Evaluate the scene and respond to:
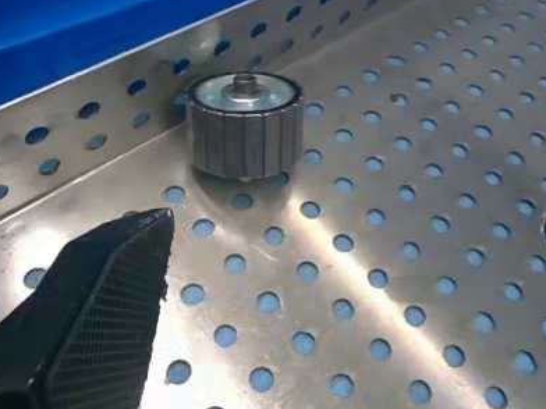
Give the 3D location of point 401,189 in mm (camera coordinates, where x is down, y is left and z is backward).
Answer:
(-5, -48, -203)

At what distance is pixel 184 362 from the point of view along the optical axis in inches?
6.39

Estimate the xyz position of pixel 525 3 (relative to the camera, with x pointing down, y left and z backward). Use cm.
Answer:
(-10.3, -12.9, -26.8)

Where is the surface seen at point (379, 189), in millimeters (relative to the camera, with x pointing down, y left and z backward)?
(-5, -39, -199)

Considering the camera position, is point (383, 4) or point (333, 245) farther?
point (383, 4)

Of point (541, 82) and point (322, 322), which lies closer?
point (322, 322)

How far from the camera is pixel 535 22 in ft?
0.857

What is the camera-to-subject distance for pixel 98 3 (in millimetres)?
168

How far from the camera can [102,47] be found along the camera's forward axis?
0.614 feet

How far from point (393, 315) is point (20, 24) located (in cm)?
14.1

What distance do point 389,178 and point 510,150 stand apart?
0.057 metres

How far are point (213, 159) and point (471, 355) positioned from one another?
10.1cm

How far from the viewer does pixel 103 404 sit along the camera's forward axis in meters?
0.072

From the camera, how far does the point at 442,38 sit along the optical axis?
24.5 cm

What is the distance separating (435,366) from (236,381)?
60 millimetres

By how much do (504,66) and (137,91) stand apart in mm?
166

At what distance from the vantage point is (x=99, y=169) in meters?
0.188

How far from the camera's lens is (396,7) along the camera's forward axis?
0.811ft

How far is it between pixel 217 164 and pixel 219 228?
2.2 cm

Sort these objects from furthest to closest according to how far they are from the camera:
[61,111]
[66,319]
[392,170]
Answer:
[392,170]
[61,111]
[66,319]

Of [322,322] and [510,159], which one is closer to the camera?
[322,322]

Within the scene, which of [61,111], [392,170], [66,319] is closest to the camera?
[66,319]

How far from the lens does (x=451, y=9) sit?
0.257 m
